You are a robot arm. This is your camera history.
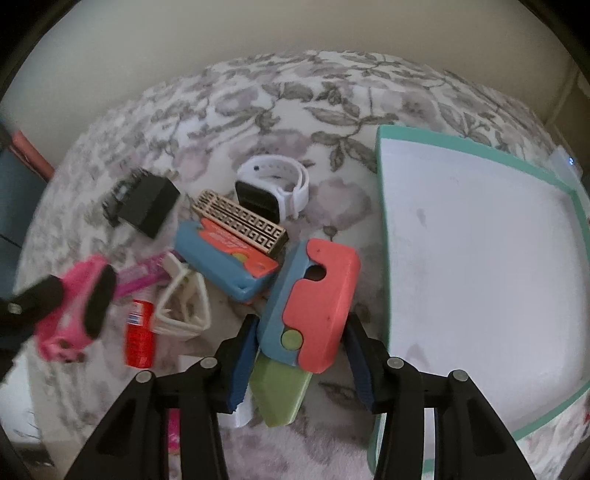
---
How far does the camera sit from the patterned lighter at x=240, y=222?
Roughly 5.9 inches from the viewpoint.
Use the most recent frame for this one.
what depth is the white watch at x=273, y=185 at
Around 5.3 inches.
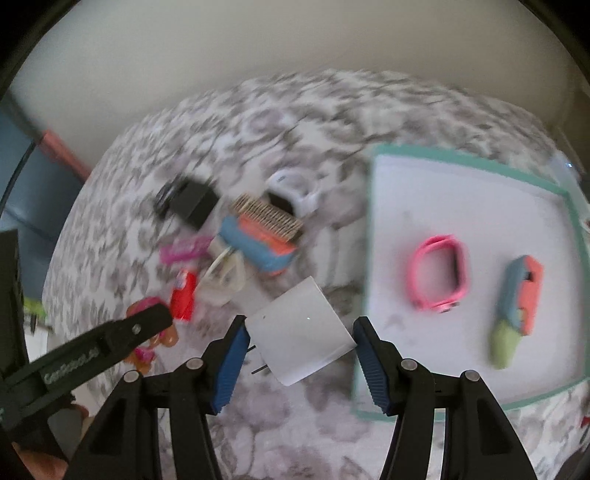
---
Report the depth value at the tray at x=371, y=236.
The tray at x=371, y=236 sits about 7.4 inches away.
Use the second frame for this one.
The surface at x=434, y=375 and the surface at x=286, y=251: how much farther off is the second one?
Roughly 4.4 inches.
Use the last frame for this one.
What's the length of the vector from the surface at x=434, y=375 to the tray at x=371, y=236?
Roughly 5.4 inches.
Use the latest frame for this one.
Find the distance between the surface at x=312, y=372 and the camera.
Somewhere near 3.9 inches.
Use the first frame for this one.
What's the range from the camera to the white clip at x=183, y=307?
Looks like 5.9 inches.
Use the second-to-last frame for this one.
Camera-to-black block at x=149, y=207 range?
Looks like 6.1 inches.
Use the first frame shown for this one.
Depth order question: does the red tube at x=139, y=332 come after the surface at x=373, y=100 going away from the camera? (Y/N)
N.
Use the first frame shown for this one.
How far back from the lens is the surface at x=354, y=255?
That's 4.6 inches.
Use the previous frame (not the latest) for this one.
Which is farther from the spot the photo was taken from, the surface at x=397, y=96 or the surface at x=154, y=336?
The surface at x=397, y=96 is further.
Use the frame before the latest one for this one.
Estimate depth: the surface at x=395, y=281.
It's 5.3 inches away.
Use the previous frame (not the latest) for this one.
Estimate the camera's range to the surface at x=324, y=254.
Close to 4.7 inches.
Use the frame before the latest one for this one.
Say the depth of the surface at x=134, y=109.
Close to 12.2 inches.
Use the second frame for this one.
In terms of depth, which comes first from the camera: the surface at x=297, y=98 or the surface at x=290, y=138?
The closer one is the surface at x=290, y=138.
